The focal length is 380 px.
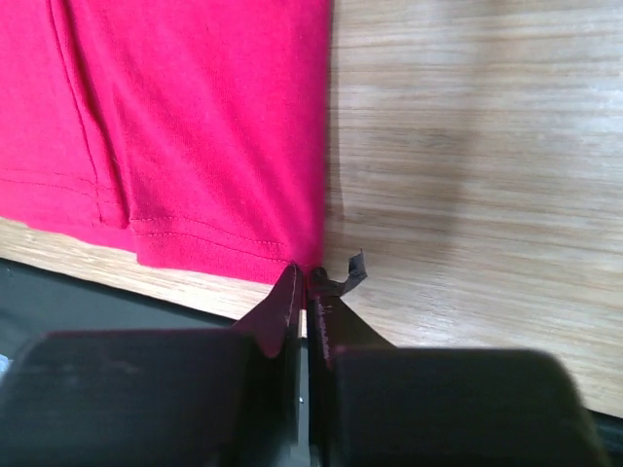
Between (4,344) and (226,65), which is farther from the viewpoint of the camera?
(4,344)

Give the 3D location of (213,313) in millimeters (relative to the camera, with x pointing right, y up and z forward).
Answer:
(-50, -41, 191)

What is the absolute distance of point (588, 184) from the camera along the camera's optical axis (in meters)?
0.100

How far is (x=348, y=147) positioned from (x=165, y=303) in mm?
138

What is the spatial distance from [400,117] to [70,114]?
139 millimetres

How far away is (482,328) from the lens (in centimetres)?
13.3

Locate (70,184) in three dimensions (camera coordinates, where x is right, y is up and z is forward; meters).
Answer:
(-0.118, 0.024, 0.184)

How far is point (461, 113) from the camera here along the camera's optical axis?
104mm

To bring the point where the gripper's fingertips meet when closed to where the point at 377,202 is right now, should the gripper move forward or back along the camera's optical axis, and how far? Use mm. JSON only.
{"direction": "back", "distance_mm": 22}

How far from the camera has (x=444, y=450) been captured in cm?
2.9

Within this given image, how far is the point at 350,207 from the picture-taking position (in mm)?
132

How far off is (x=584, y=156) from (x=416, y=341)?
8.4 cm

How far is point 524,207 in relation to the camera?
0.357 ft

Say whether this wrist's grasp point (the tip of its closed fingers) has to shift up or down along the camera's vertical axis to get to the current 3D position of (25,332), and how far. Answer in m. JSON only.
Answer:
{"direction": "down", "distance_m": 0.058}

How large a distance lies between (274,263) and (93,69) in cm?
10.3

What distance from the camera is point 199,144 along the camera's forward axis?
14.1cm

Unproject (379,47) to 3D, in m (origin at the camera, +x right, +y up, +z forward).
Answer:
(0.018, 0.052, 0.105)

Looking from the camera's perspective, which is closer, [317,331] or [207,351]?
[207,351]

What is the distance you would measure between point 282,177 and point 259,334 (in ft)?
0.209

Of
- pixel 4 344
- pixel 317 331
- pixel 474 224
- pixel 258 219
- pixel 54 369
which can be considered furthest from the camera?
pixel 4 344

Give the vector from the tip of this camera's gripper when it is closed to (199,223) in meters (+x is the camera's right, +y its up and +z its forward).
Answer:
(-0.045, 0.022, 0.010)

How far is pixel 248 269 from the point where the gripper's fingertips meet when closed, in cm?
2.6

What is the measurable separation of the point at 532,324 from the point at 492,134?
65 mm

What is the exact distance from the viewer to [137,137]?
0.496ft

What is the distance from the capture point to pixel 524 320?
12.5 centimetres

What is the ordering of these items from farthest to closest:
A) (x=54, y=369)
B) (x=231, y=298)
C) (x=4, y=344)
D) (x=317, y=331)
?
1. (x=4, y=344)
2. (x=231, y=298)
3. (x=317, y=331)
4. (x=54, y=369)
